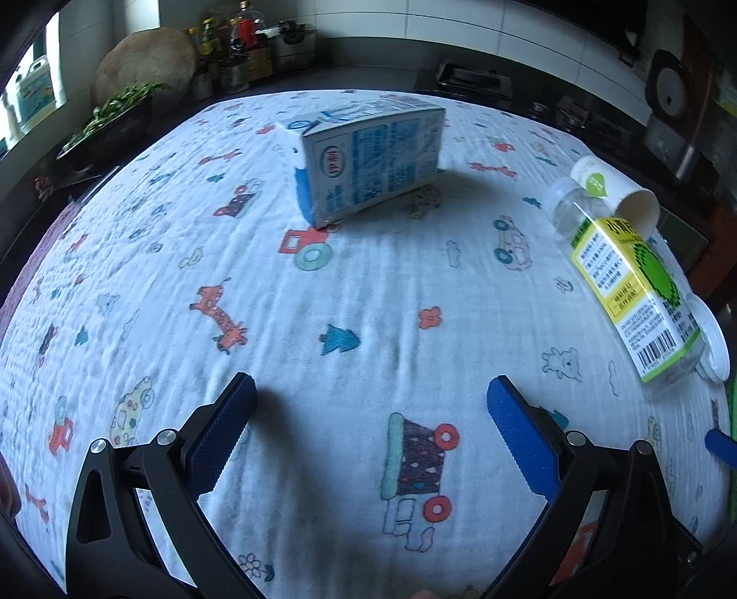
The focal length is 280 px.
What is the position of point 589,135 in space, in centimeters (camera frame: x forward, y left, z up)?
(51.5, -60.7, 45.0)

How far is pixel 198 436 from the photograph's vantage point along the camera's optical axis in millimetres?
65

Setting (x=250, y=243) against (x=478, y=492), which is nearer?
(x=478, y=492)

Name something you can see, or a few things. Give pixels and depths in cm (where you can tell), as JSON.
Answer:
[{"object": "blue-and-white carton", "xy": [369, 161], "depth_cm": 15.8}, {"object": "yellow-green label", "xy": [631, 281]}, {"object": "paper cup", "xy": [617, 194]}]

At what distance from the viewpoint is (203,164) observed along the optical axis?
0.243 metres

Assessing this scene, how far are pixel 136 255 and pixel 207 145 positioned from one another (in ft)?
0.660

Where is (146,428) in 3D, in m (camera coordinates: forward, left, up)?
(0.093, 0.107, -0.062)

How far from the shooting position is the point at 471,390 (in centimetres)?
11.4

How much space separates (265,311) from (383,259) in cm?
6.9

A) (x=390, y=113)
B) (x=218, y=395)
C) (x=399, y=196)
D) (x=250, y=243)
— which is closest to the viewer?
(x=218, y=395)

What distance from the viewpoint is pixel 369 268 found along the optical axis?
153 mm

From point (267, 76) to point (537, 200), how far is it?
852 mm

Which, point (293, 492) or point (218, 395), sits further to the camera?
point (218, 395)

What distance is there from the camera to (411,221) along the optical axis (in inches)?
7.05

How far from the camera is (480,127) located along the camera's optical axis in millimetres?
319

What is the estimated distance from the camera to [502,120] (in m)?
0.366

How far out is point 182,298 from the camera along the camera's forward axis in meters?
0.139

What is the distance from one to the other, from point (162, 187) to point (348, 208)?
0.706 ft
